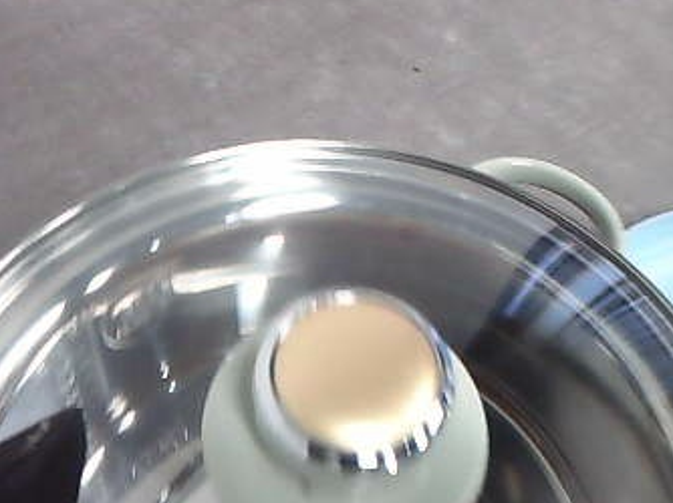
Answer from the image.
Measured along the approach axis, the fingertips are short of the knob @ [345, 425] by 6.2 centimeters.
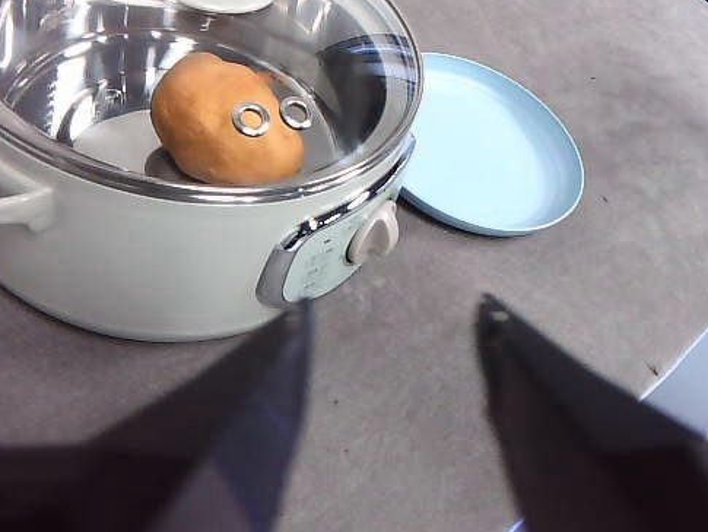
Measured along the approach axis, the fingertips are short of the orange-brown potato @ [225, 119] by 21.5 centimeters.
